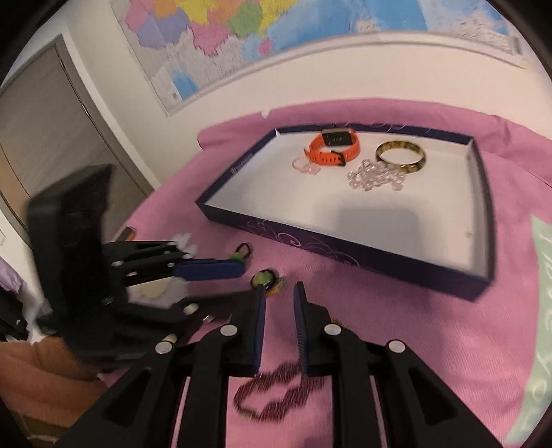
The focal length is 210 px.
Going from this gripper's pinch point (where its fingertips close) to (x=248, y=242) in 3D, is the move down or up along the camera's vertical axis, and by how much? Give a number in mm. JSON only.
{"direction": "up", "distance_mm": 33}

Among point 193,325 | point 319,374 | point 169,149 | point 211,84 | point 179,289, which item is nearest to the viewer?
point 319,374

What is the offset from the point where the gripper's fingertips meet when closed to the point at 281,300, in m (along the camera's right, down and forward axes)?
(0.002, 0.010, 0.027)

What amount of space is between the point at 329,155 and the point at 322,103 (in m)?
0.161

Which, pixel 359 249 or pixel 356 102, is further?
pixel 356 102

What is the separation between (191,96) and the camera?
1.529 feet

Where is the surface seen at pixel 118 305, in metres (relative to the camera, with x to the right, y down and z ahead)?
(-0.099, 0.042, 0.101)

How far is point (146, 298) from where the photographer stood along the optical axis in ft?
0.709

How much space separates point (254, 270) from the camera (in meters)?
0.185

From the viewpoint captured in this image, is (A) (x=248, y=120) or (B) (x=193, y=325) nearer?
(B) (x=193, y=325)

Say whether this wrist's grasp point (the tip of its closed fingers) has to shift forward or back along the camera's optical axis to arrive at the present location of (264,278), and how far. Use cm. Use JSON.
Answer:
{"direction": "forward", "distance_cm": 3.8}

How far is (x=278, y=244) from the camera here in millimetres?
193

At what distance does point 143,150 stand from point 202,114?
0.780 metres

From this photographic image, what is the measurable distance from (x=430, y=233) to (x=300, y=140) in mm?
237

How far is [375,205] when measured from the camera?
0.579 feet

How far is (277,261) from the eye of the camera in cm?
18.1

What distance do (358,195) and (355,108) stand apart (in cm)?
18.6

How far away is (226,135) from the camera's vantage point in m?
0.479

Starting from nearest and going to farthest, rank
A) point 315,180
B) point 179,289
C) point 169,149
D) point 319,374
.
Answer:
1. point 319,374
2. point 179,289
3. point 315,180
4. point 169,149

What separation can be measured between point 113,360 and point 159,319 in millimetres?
40

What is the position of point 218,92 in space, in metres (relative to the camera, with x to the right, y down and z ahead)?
(-0.144, -0.357, 0.413)

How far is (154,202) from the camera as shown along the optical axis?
1.328ft

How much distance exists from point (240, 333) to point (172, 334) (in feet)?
0.185

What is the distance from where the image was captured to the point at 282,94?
342mm

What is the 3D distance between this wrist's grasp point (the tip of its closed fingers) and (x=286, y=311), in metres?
0.026

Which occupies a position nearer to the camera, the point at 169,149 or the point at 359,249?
the point at 359,249

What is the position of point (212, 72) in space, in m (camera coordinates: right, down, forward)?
(-0.150, -0.389, 0.364)
